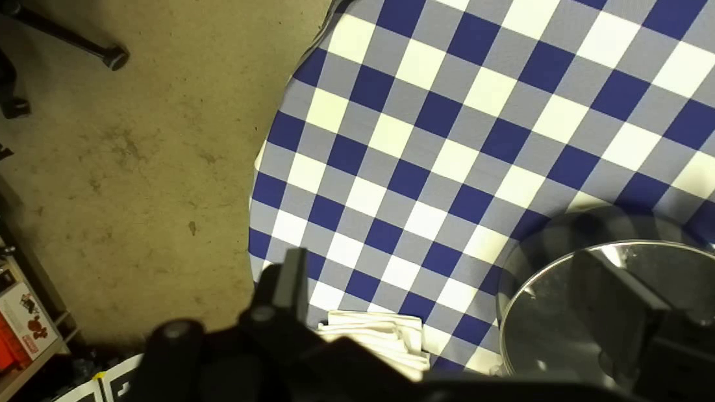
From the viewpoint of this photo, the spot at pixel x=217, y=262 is 1.70 metres away.
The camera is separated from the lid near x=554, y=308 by 0.51 metres.
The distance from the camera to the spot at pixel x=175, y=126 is 1.50 metres.
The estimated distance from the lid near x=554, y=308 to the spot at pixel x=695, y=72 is 0.28 metres.
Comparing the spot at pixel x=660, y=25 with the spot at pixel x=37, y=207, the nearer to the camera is the spot at pixel x=660, y=25.
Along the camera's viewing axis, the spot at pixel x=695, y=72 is 0.49 metres out.
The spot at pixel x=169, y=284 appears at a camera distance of 1.78 metres.
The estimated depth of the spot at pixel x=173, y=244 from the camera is 1.70 metres.
